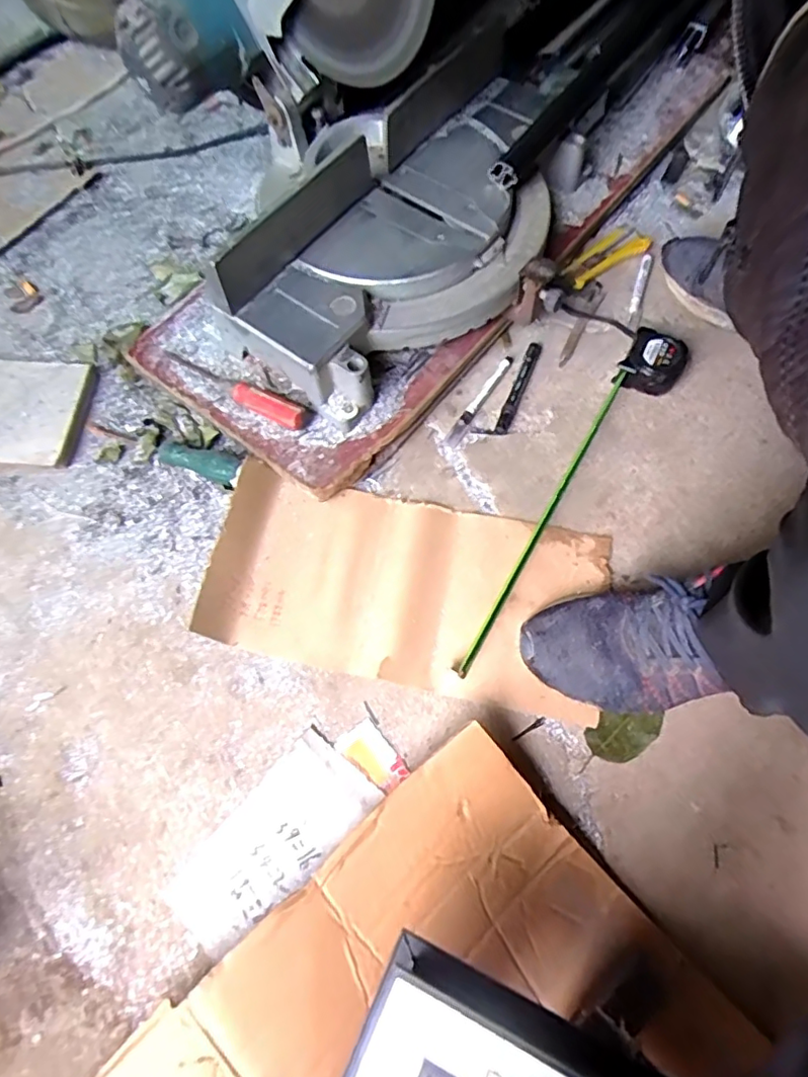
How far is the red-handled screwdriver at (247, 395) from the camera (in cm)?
63.7
